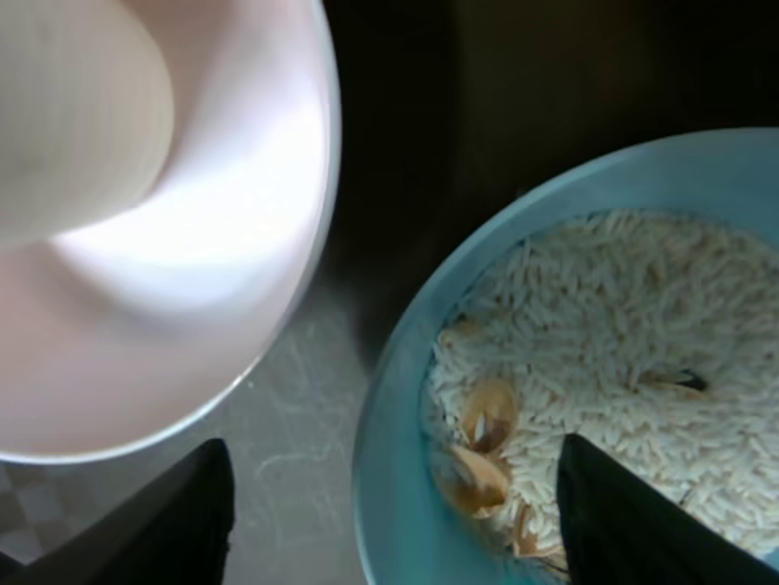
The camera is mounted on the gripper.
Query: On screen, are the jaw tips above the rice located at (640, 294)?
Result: No
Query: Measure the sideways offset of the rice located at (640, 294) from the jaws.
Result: Right: 6.2 cm
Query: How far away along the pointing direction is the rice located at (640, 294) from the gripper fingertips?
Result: ~4.4 cm
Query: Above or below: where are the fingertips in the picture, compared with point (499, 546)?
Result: Above
